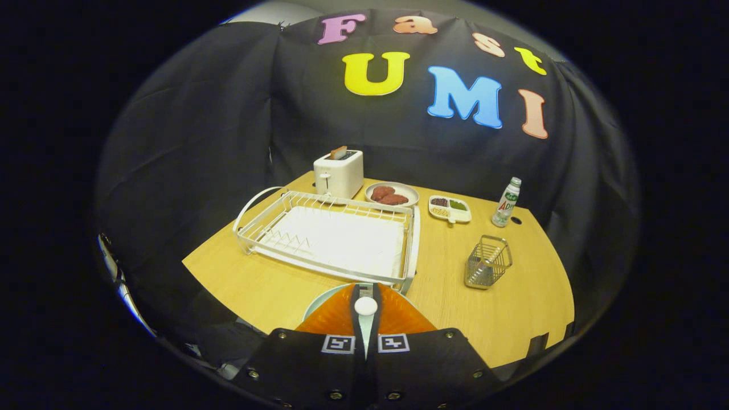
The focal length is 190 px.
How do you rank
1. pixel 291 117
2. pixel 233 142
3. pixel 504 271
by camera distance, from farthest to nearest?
pixel 291 117, pixel 233 142, pixel 504 271

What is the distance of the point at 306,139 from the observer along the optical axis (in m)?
0.83

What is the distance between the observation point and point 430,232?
1.773 ft

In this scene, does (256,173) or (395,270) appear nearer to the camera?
(395,270)

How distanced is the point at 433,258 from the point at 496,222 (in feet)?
1.11

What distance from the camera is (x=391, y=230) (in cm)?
51.3

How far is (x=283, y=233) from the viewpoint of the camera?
1.602 feet

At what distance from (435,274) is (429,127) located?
0.65 m

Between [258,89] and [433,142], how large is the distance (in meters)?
0.93

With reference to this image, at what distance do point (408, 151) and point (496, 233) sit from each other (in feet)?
1.71

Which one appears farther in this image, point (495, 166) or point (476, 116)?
point (495, 166)

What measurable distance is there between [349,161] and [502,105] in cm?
74.8

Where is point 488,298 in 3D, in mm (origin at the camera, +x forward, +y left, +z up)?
(304, -260, -216)

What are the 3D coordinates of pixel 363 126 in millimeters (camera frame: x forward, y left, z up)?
(741, 25, 436)

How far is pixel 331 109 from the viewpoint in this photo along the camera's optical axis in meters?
0.72

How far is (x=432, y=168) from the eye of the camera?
77.0 centimetres

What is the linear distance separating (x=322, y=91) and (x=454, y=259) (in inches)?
36.88

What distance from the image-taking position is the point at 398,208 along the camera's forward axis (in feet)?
1.65

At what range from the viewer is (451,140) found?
0.69 m

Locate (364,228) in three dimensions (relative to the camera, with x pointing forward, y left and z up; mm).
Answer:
(519, 14, -52)

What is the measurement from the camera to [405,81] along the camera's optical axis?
1.933ft

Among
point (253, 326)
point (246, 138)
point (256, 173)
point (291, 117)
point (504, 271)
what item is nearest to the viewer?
point (253, 326)

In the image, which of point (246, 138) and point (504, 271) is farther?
point (246, 138)
